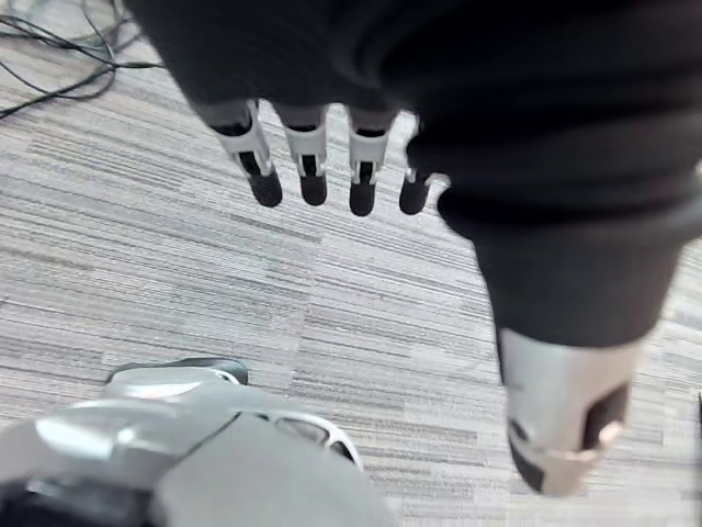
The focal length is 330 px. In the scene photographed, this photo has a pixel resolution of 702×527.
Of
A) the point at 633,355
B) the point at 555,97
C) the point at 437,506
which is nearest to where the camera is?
the point at 555,97

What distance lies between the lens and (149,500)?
0.111m

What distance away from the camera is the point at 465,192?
47mm

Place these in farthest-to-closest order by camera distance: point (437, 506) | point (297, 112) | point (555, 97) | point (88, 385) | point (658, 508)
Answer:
1. point (658, 508)
2. point (437, 506)
3. point (88, 385)
4. point (297, 112)
5. point (555, 97)

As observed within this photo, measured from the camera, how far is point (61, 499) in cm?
11.1

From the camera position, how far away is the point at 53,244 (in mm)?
446

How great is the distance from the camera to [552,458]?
85 mm

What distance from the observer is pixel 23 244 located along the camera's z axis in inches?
17.15

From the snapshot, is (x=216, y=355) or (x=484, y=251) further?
(x=216, y=355)

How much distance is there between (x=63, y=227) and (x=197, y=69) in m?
0.534

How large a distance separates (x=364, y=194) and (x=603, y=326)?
0.130 metres

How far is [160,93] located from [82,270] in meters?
0.288

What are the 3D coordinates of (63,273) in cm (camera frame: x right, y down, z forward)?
(-39.9, 0.0, 44.6)

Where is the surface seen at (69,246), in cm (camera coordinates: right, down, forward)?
(-39.5, -3.7, 45.2)

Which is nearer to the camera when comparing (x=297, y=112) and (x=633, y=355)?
(x=633, y=355)

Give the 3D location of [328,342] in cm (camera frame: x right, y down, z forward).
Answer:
(-5.2, 11.5, 55.5)

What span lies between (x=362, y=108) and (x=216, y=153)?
1.720 ft

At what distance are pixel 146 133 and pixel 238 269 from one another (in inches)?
9.56

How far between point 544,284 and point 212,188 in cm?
53.1

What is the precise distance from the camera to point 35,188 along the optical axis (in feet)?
1.463

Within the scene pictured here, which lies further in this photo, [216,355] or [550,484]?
[216,355]

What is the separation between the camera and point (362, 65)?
56 millimetres

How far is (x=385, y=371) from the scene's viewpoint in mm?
588
